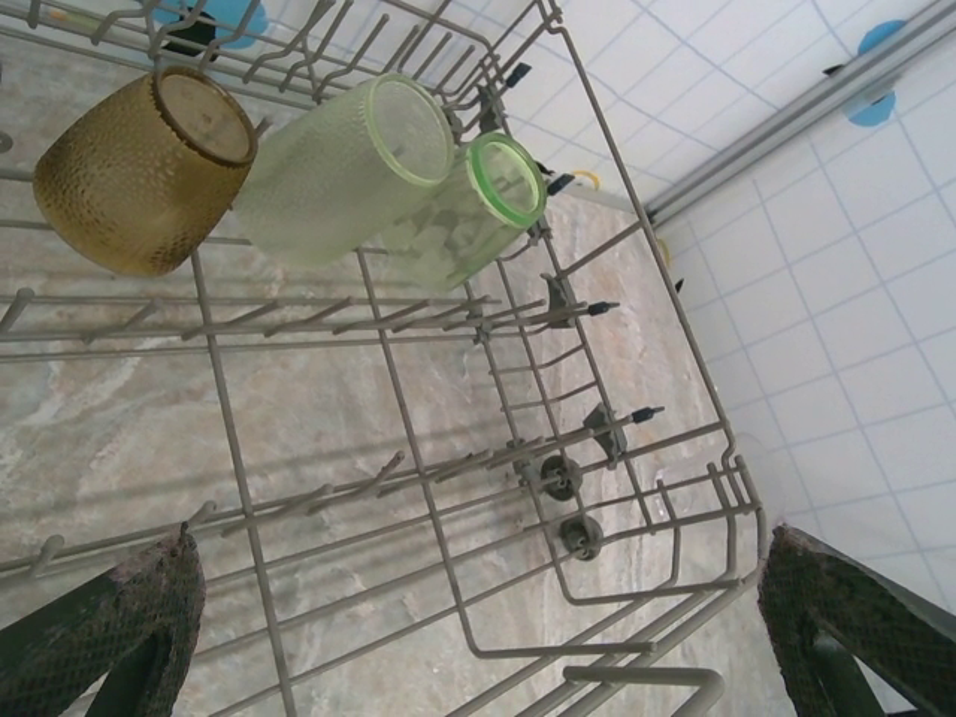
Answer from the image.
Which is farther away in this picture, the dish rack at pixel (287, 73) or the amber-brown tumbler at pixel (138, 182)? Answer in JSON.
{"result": "dish rack"}

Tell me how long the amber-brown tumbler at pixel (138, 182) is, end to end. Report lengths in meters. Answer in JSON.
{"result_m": 0.098}

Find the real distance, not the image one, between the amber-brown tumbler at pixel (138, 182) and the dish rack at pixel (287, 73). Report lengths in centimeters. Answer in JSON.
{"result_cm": 23.6}

